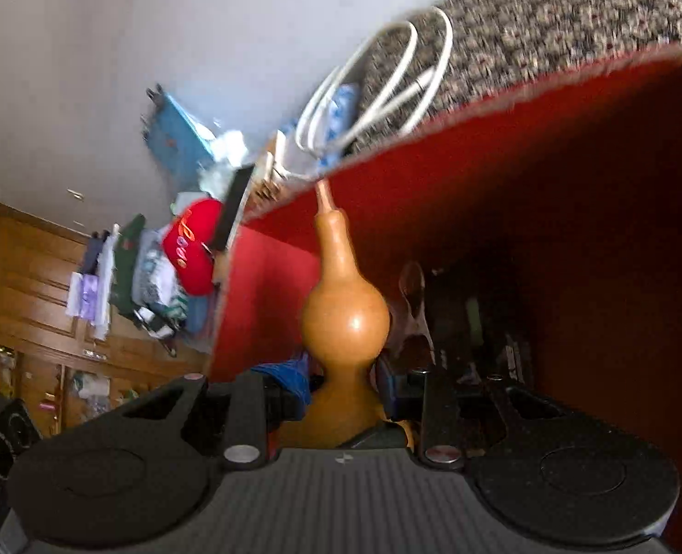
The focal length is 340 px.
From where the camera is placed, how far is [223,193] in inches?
27.71

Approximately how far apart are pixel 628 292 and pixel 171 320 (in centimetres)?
74.5

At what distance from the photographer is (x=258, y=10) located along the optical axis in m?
0.405

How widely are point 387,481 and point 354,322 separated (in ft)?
0.225

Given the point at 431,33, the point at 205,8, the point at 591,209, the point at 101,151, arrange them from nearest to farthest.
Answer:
the point at 591,209 → the point at 431,33 → the point at 205,8 → the point at 101,151

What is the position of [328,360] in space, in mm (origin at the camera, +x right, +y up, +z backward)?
(-4, -29, -116)

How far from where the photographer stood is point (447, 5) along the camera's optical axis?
12.82 inches

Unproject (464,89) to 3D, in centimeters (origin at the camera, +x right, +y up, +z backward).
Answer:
(11.6, 17.7, -27.5)

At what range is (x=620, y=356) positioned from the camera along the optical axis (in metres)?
0.133

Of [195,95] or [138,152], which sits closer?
[195,95]

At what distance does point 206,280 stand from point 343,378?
0.547 m

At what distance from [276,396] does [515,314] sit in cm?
14.4

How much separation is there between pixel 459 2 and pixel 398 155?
36.0 cm

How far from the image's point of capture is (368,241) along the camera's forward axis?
0.758 ft

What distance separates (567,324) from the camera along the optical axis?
6.42 inches

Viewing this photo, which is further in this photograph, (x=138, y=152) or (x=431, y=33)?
(x=138, y=152)

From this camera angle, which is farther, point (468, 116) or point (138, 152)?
point (138, 152)

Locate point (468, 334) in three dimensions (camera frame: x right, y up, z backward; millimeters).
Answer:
(75, -34, -192)

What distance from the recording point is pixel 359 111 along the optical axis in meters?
0.442

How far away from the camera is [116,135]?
0.746 meters

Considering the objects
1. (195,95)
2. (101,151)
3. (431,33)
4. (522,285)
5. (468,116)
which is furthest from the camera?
(101,151)

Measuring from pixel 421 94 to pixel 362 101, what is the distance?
11.4cm

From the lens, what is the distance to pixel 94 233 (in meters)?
1.018
